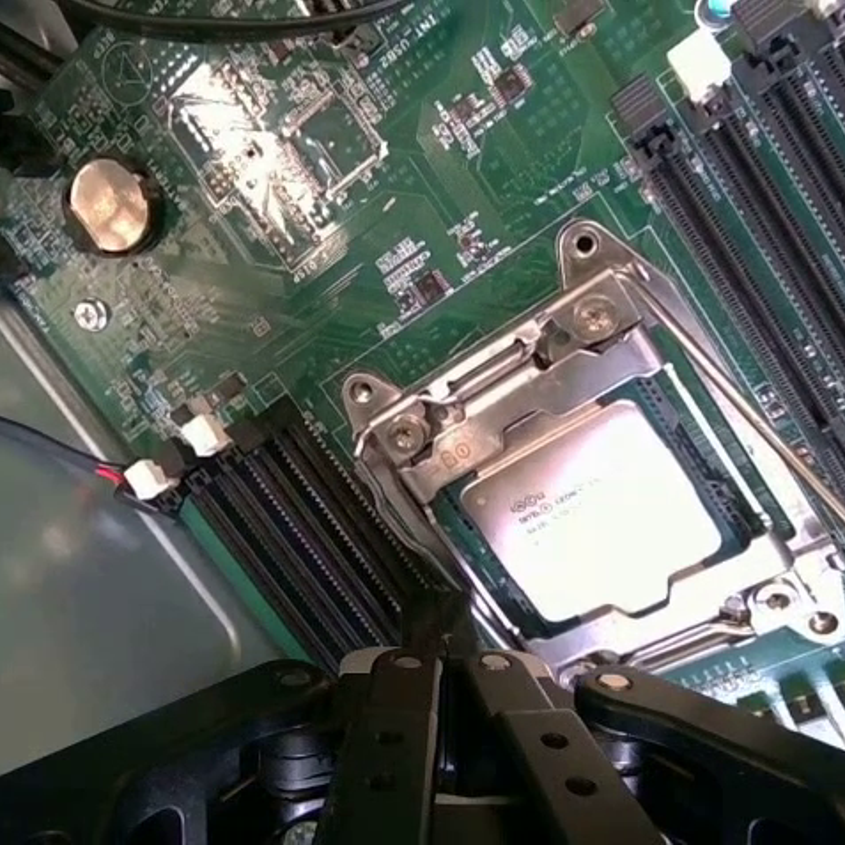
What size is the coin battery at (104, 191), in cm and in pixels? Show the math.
Actual size ≈ 2.0 cm
Endpoints: (86, 165), (138, 241)
Apparent size = √((138 − 86)² + (241 − 165)²) = 92 px
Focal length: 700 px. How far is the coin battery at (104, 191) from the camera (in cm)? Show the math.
Depth = focal length × actual size ÷ apparent size = 700 × 2.0 ÷ 92 = 15.2 cm
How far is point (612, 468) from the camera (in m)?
0.141
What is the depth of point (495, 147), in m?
0.135
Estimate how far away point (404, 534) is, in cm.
16.4
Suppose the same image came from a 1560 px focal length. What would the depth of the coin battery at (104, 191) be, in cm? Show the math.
Depth = focal length × actual size ÷ apparent size = 1560 × 2.0 ÷ 92 = 33.9 cm
